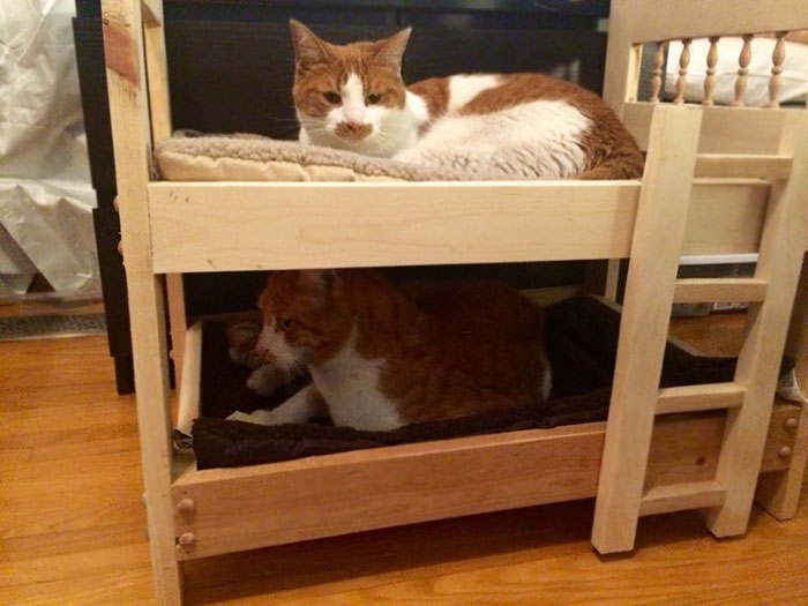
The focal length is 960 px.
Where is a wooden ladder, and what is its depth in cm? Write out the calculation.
Pixel: (655, 330)
Edge pixels: (630, 548), (700, 112)
Apparent span = sqrt((700 - 630)^2 + (548 - 112)^2) = 442 px
Actual span ≈ 39.2 cm
Depth = focal length * actual span / apparent span = 960 * 39.2 / 442 = 85.1 cm
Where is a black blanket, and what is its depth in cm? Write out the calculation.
Pixel: (567, 402)
Edge pixels: (193, 429), (733, 360)
Apparent span = sqrt((733 - 193)^2 + (429 - 360)^2) = 544 px
Actual span ≈ 52.9 cm
Depth = focal length * actual span / apparent span = 960 * 52.9 / 544 = 93.4 cm
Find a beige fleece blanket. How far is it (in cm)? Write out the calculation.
Pixel: (286, 162)
Edge pixels: (155, 155), (515, 176)
Apparent span = sqrt((515 - 155)^2 + (176 - 155)^2) = 361 px
Actual span ≈ 28.7 cm
Depth = focal length * actual span / apparent span = 960 * 28.7 / 361 = 76.3 cm
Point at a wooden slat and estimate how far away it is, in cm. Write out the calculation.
Pixel: (426, 221)
Edge pixels: (154, 225), (763, 216)
Apparent span = sqrt((763 - 154)^2 + (225 - 216)^2) = 609 px
Actual span ≈ 49.1 cm
Depth = focal length * actual span / apparent span = 960 * 49.1 / 609 = 77.4 cm
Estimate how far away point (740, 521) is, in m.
0.925
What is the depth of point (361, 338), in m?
0.913
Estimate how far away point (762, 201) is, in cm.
84.8
